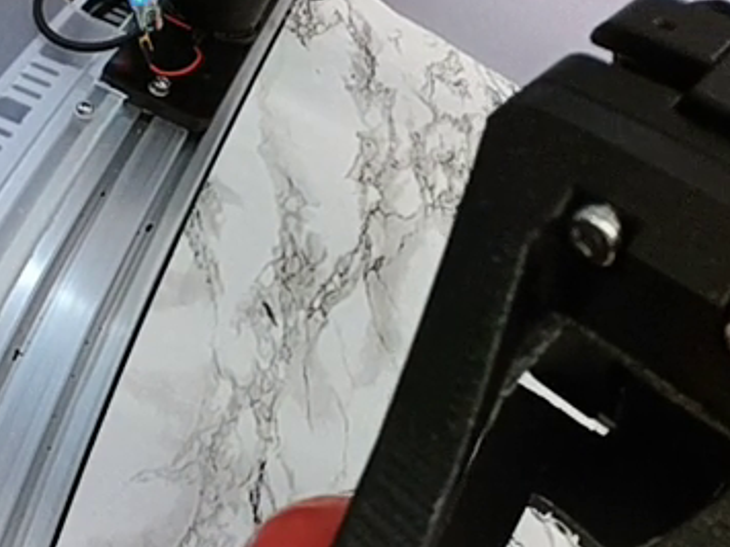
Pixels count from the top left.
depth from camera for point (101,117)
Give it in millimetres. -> Depth: 359 mm.
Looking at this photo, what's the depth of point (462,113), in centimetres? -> 53.3 cm from the camera.
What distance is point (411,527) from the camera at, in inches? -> Close to 2.7 in.
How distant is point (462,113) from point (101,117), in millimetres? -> I'd say 280 mm.
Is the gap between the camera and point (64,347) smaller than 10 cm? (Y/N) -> N
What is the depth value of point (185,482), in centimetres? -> It's 27.5 cm away.
